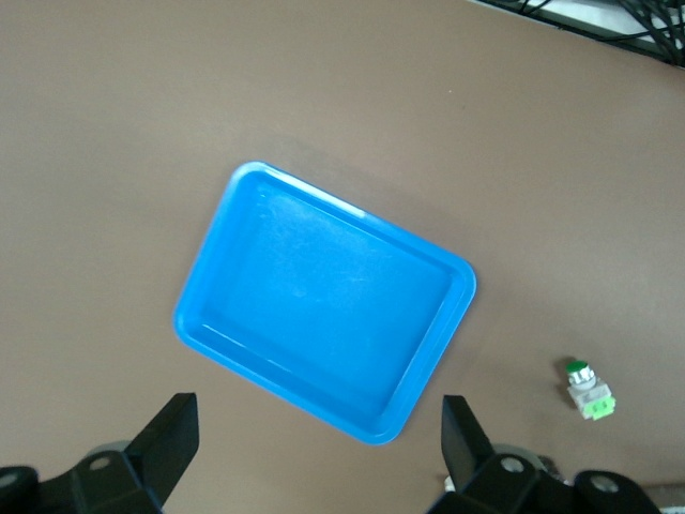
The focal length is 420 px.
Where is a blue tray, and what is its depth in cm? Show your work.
Pixel: (336, 310)
Endpoints: (204, 245), (437, 362)
Size in pixels = sqrt((437 - 204)^2 + (362 - 245)^2) = 261 px
Actual size: about 33.0 cm
Distance from the camera = focal length * actual size / size in pixels = 420 * 33.0 / 261 = 53.1 cm
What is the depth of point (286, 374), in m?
0.557
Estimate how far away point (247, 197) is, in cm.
54.4
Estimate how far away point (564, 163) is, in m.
0.490
